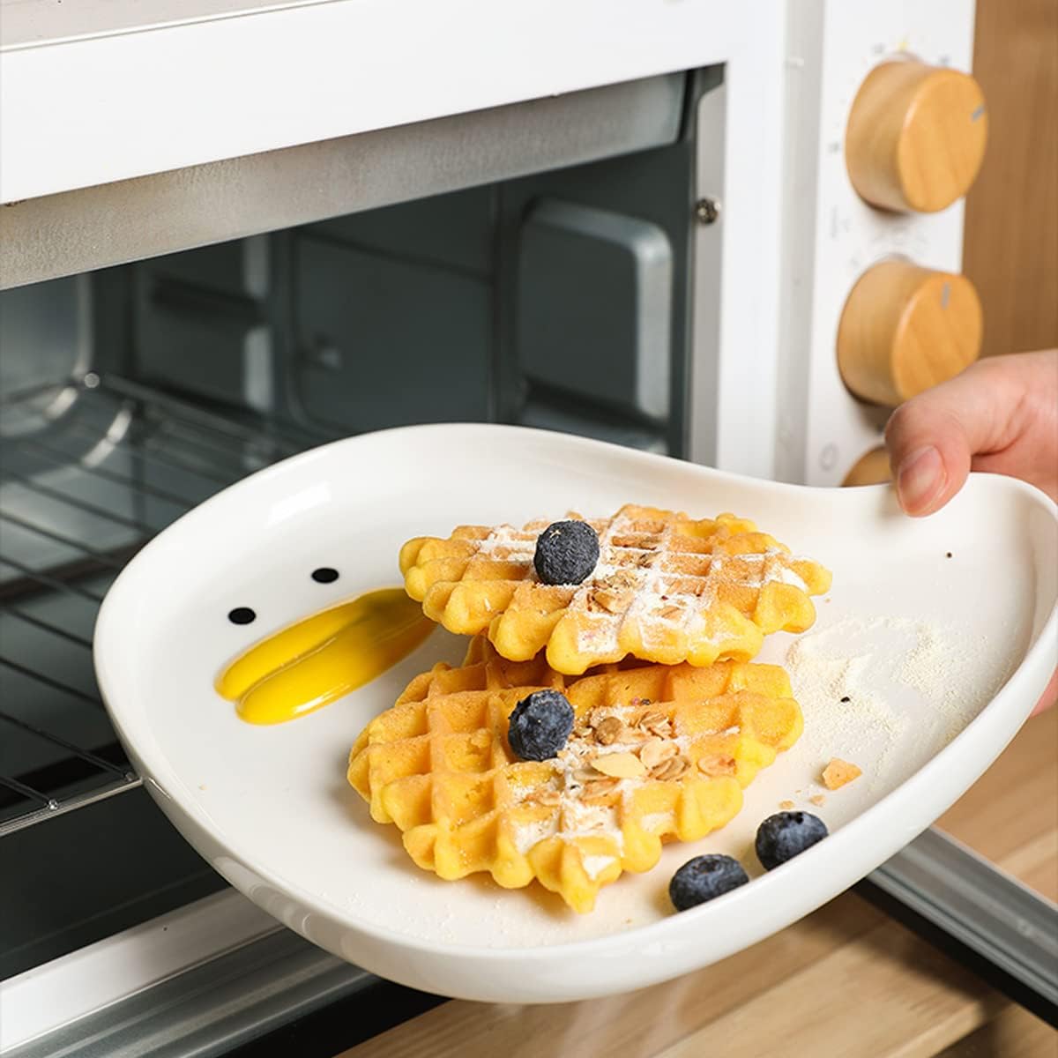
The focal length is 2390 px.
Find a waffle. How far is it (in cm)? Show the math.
Location: (592, 783)
Opposite edges: (361, 793), (799, 735)
Size in the image = sqrt((799 - 361)**2 + (793 - 735)**2) = 442 px
Physical size ~ 9.0 cm
Distance = focal length * physical size / size in the image = 2390 * 9.0 / 442 = 48.7 cm
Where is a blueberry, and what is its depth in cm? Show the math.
Location: (704, 880)
Opposite edges: (668, 894), (741, 867)
Size in the image = sqrt((741 - 668)**2 + (894 - 867)**2) = 78 px
Physical size ~ 1.5 cm
Distance = focal length * physical size / size in the image = 2390 * 1.5 / 78 = 46.0 cm
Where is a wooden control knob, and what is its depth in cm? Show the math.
Location: (915, 137)
Opposite edges: (888, 208), (942, 67)
Size in the image = sqrt((942 - 888)**2 + (208 - 67)**2) = 151 px
Physical size ~ 4.1 cm
Distance = focal length * physical size / size in the image = 2390 * 4.1 / 151 = 64.9 cm
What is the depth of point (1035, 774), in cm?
63.7
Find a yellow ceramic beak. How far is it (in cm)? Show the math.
Location: (324, 656)
Opposite edges: (231, 700), (421, 609)
Size in the image = sqrt((421 - 231)**2 + (700 - 609)**2) = 211 px
Physical size ~ 4.9 cm
Distance = focal length * physical size / size in the image = 2390 * 4.9 / 211 = 55.5 cm
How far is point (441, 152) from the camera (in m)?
0.59
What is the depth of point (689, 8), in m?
0.60
